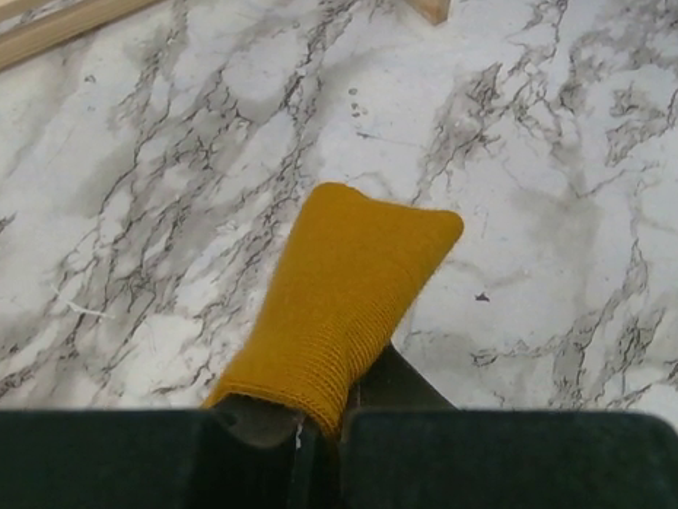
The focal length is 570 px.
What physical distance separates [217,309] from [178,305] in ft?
0.07

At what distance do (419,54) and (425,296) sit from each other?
176 mm

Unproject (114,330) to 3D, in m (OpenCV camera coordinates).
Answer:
(-0.111, 0.037, 0.291)

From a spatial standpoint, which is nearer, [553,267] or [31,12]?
[553,267]

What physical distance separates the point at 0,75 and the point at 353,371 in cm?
37.5

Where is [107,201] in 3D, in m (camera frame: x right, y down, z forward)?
(-0.129, -0.029, 0.326)

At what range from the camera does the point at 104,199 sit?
32.7 cm

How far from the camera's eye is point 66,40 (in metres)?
0.39

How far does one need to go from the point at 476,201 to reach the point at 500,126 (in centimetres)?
6.0

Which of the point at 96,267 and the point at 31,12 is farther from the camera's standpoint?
the point at 31,12

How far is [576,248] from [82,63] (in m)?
0.33

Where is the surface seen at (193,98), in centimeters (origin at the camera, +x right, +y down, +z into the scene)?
(-9.1, -9.8, 36.1)

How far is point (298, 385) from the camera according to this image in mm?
89

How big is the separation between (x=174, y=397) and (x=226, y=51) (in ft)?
0.75

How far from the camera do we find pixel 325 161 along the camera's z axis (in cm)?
33.7

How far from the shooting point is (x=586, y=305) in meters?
0.29

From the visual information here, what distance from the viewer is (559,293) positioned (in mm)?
295

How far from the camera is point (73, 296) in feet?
0.98

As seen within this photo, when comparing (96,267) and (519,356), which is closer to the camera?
(519,356)

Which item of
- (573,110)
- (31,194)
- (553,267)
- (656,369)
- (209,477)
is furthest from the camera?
(573,110)

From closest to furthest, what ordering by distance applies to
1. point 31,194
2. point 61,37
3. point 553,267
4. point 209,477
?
point 209,477 < point 553,267 < point 31,194 < point 61,37

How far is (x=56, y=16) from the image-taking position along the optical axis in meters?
0.37

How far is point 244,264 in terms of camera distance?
0.31 meters
